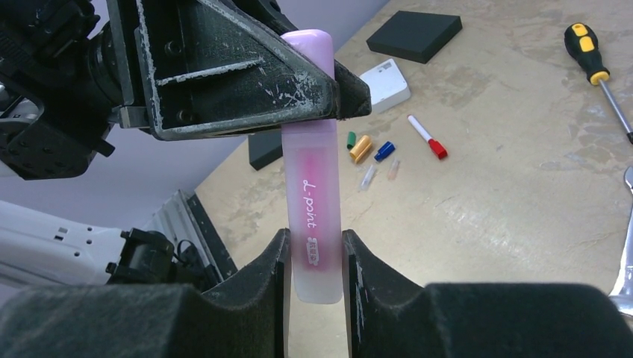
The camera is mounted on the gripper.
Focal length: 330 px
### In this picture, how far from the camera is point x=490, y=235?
35.1 cm

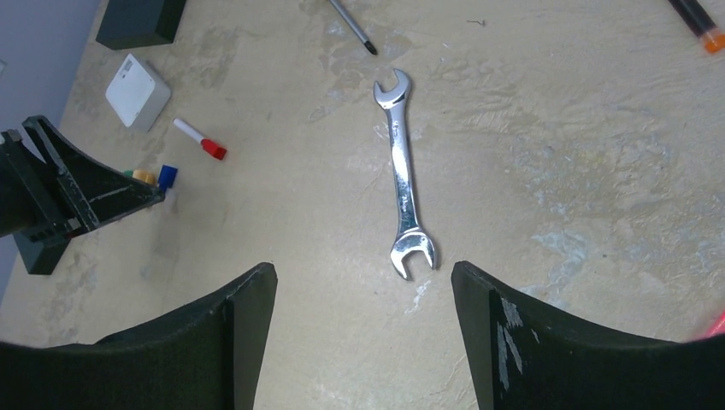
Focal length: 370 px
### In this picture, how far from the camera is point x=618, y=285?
21.4 cm

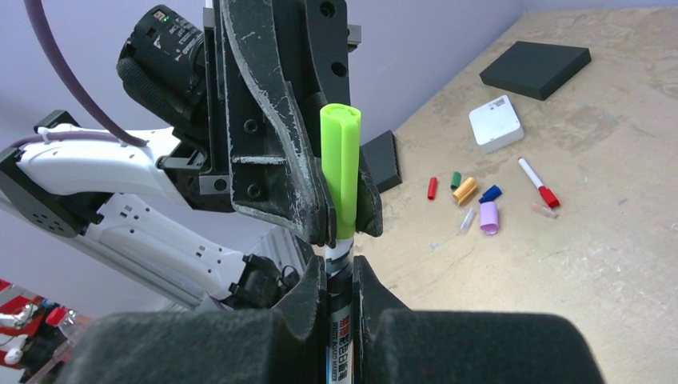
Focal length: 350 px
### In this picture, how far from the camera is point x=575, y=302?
35.8 cm

